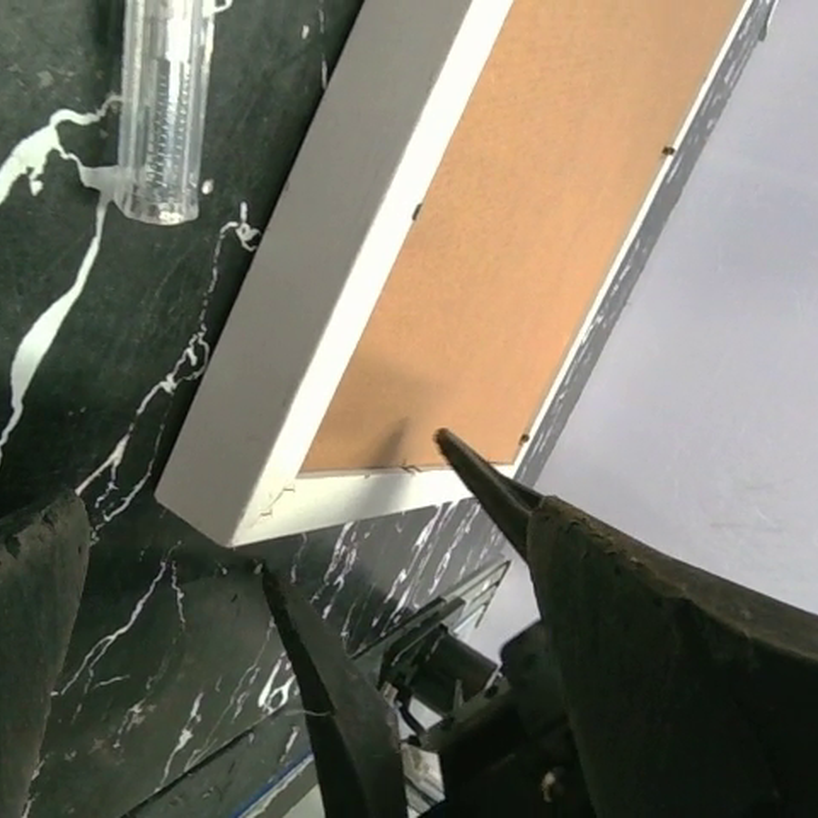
The gap from the gripper tips to the brown fibreboard backing is around 0.229m.
